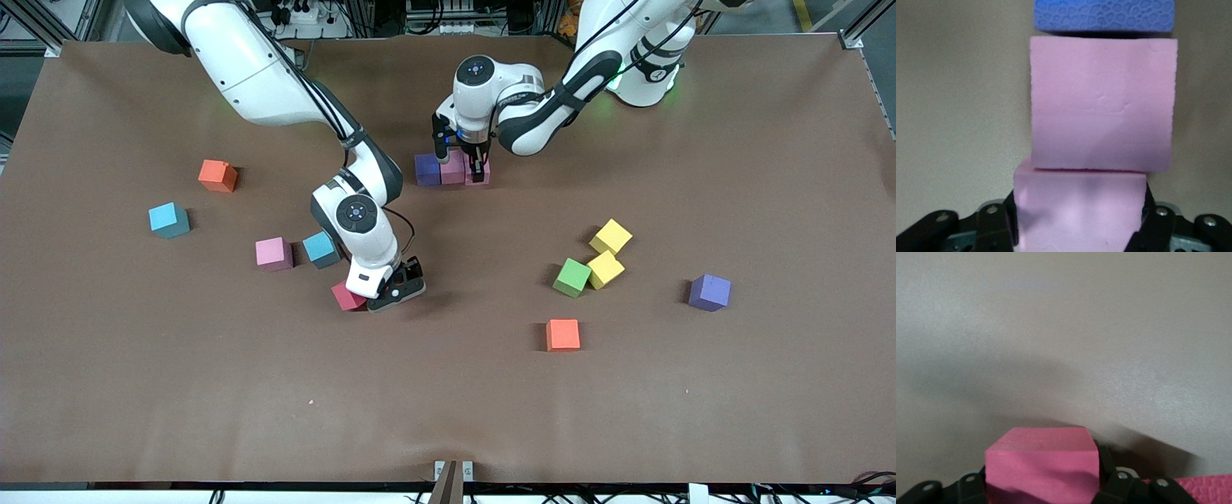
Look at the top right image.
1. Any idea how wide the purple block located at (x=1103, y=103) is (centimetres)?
about 6.1 cm
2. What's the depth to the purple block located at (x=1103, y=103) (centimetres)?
about 10.8 cm
